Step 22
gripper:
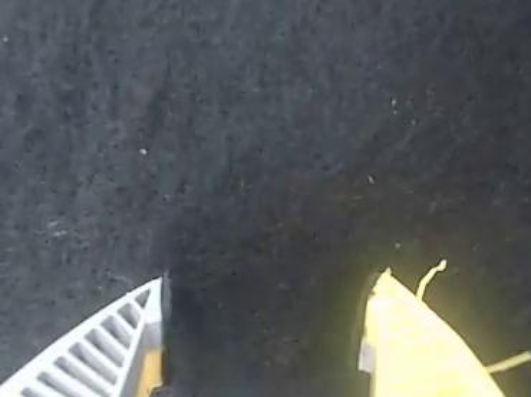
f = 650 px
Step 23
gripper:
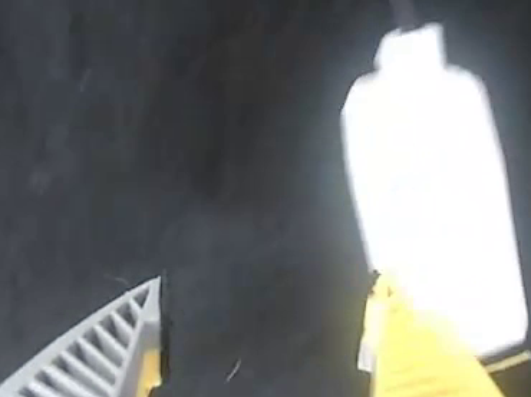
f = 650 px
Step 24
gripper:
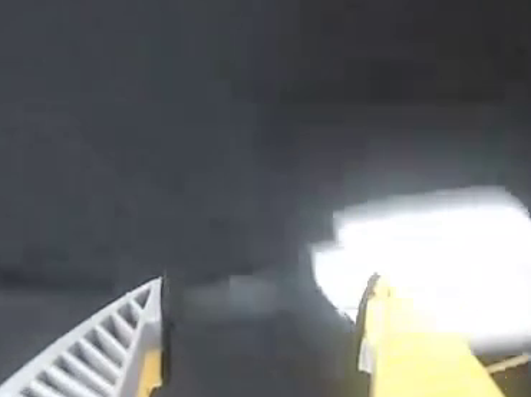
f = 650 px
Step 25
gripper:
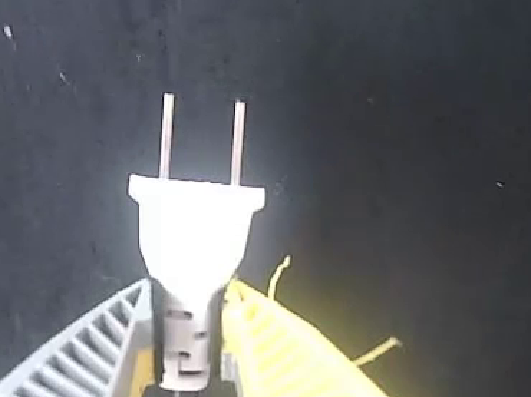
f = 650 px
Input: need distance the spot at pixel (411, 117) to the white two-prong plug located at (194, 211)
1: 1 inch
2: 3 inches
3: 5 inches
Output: 2
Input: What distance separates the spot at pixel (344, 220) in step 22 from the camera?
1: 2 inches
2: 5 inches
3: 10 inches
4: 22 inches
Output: 2
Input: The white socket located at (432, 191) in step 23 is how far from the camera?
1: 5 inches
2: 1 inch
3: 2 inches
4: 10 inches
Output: 1
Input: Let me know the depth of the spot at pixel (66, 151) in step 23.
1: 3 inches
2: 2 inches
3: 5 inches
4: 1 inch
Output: 3
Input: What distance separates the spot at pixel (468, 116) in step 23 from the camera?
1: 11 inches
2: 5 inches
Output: 2
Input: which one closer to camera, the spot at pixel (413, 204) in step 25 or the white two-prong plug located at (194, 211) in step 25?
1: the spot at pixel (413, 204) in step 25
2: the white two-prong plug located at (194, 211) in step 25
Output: 2
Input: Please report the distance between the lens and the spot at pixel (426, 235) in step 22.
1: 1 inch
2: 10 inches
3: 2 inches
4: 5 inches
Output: 4
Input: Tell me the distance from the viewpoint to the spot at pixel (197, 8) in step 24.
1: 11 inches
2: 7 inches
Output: 2
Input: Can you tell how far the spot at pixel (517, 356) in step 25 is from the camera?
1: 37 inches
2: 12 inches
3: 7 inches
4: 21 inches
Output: 3
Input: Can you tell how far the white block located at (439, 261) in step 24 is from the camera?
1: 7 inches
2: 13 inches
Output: 1
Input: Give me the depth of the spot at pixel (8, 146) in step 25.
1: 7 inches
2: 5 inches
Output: 1
